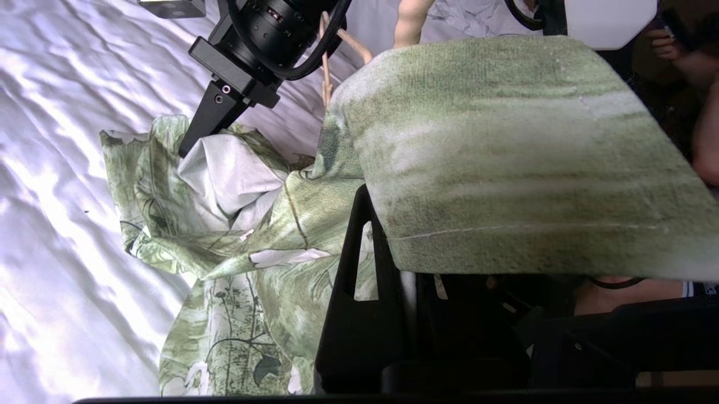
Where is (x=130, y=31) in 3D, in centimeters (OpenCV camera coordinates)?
(-34.6, -26.6, 54.2)

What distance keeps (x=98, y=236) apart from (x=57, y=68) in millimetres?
252

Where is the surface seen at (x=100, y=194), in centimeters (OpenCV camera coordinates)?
(-27.6, -1.5, 38.3)

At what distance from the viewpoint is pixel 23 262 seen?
32.3 centimetres

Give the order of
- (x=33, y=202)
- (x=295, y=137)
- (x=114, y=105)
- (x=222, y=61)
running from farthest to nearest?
1. (x=295, y=137)
2. (x=114, y=105)
3. (x=33, y=202)
4. (x=222, y=61)

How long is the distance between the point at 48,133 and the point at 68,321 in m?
0.222

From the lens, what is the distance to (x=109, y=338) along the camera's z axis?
0.315m

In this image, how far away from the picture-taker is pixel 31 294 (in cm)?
31.1

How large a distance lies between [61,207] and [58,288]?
0.088 metres

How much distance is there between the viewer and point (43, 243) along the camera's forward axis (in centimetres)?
33.7

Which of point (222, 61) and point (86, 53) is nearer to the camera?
point (222, 61)

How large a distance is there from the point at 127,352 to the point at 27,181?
0.677 ft

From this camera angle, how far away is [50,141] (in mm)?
394

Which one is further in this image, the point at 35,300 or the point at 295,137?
the point at 295,137

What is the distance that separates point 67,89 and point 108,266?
0.249m

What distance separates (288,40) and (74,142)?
0.301m

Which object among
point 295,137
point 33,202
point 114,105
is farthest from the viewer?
point 295,137

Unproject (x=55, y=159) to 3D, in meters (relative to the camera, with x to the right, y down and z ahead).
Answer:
(-0.325, -0.053, 0.385)

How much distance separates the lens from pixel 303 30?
0.273m

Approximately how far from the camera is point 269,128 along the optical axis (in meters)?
0.552

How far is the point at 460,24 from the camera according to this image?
127.9 cm

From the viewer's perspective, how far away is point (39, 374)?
0.929 ft

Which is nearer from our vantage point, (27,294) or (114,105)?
(27,294)
